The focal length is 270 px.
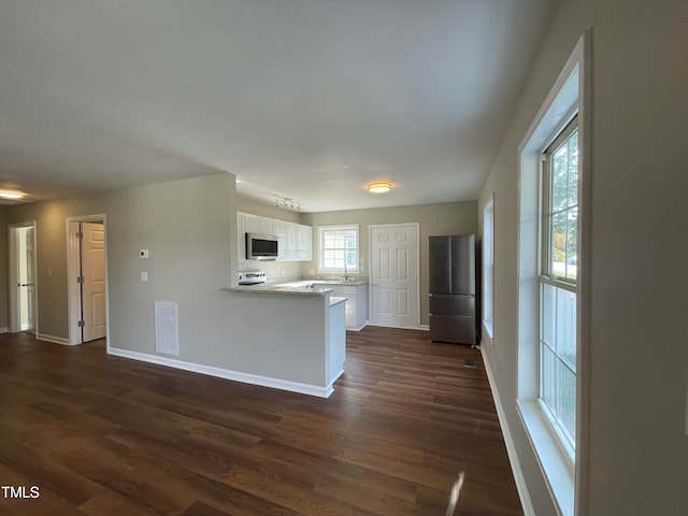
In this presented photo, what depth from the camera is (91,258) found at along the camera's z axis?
15.4 feet

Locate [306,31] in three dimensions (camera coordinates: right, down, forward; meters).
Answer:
(-0.16, -0.99, 1.20)

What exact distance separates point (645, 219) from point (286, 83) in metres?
1.65

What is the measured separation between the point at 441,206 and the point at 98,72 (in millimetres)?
4883

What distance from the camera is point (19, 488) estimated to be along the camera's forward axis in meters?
1.70

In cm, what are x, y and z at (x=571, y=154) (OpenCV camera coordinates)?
(107, -49, 128)

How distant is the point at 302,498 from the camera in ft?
5.31

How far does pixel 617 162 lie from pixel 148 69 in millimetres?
2010

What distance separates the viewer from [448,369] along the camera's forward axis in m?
3.43

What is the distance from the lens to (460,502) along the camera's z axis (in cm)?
159

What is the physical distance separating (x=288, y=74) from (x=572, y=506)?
2278 millimetres

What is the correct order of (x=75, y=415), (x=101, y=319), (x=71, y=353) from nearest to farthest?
(x=75, y=415) < (x=71, y=353) < (x=101, y=319)

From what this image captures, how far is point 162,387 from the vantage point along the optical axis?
9.80ft

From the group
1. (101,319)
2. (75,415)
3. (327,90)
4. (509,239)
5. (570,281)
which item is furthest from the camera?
(101,319)

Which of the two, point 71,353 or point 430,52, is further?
point 71,353

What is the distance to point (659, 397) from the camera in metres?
0.57

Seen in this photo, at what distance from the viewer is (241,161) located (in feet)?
9.19

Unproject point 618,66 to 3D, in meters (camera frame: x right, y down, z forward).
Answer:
(0.71, -0.49, 0.70)

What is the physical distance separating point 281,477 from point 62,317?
16.5 feet

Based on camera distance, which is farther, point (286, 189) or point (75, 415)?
point (286, 189)

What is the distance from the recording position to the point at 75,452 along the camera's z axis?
2.00 metres

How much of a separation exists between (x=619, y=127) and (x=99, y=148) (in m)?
3.44

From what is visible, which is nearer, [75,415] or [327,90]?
[327,90]
